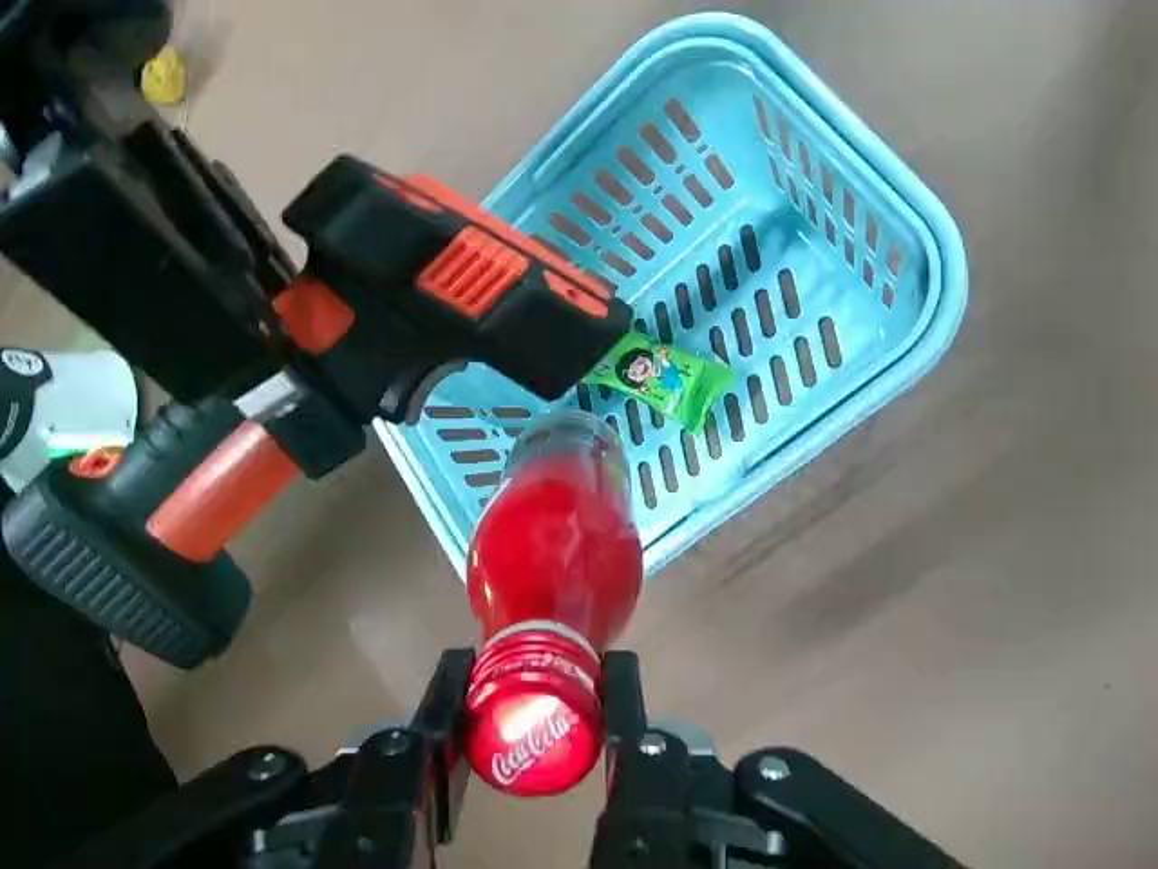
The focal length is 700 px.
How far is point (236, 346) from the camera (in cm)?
19.9
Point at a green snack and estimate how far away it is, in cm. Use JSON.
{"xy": [673, 381], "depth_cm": 51.2}
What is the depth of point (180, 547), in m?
0.24
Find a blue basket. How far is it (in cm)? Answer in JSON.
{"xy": [769, 243], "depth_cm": 52.1}
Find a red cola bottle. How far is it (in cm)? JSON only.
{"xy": [556, 553], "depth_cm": 17.2}
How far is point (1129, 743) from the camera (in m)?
0.42
